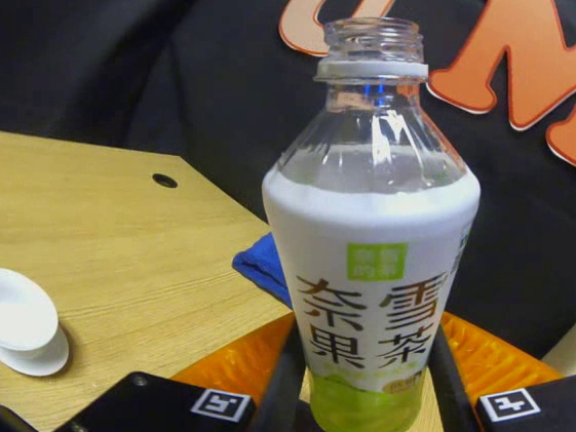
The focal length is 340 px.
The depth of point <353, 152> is 2.7 inches.
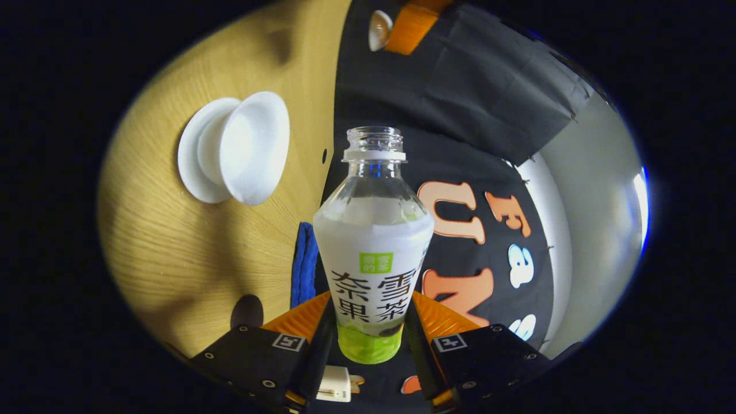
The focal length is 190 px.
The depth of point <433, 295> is 20.8 inches.
